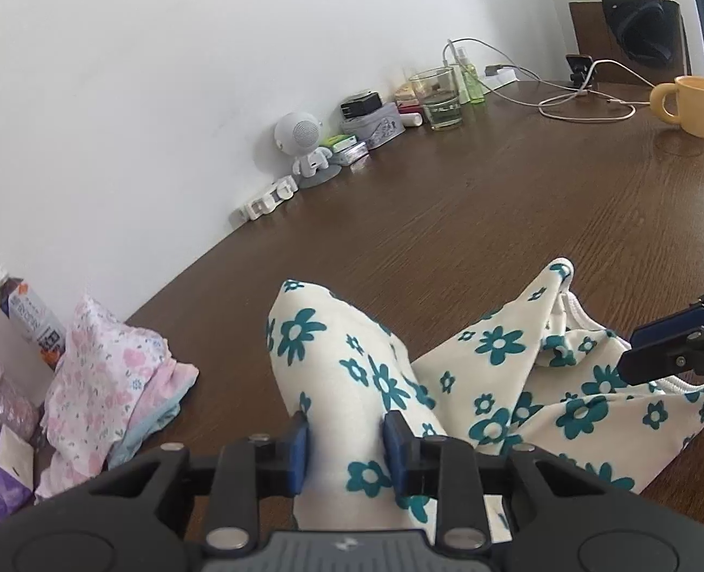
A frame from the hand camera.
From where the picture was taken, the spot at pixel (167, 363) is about 38 centimeters away.
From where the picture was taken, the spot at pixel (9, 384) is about 44 centimeters away.
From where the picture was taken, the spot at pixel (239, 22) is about 59 centimeters away.
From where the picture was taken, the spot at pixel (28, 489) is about 32 centimeters away.
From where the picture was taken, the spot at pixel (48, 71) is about 42 centimeters away.
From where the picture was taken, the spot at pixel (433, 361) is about 25 centimeters away.
